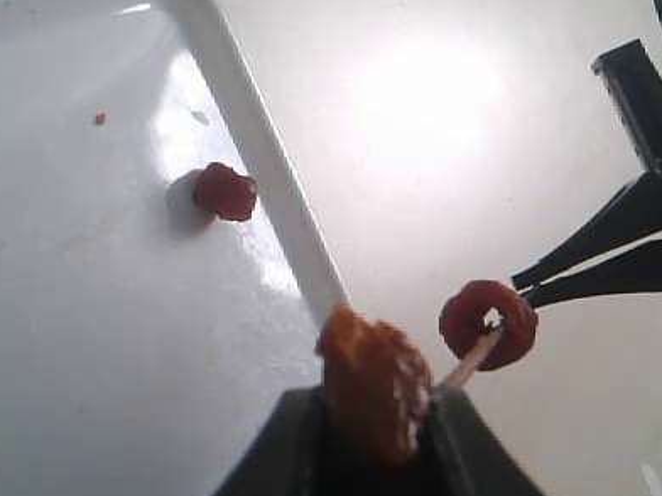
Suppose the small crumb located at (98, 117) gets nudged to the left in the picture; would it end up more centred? no
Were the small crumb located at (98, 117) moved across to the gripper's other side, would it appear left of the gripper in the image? no
